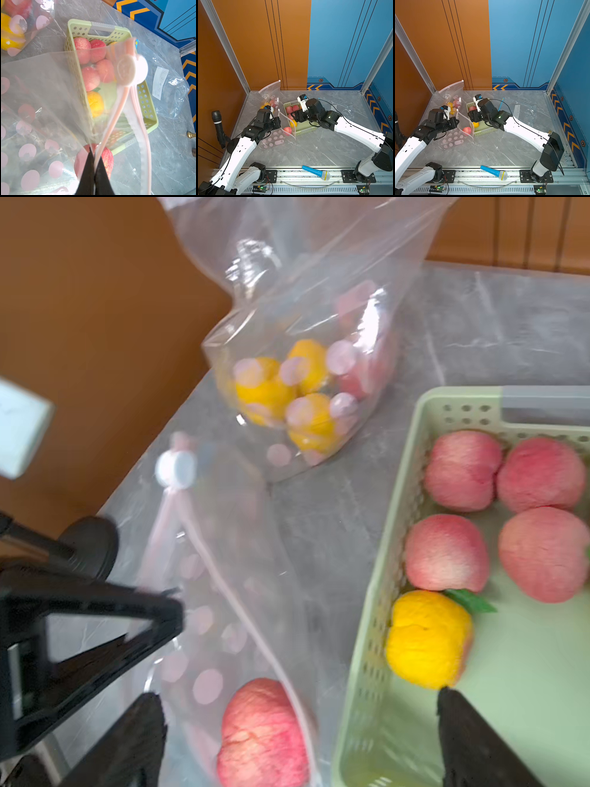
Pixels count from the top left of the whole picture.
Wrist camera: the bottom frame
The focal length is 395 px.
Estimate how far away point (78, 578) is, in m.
0.178
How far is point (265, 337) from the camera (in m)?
0.313
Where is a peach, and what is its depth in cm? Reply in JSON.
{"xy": [262, 744], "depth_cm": 21.1}
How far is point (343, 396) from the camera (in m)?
0.338
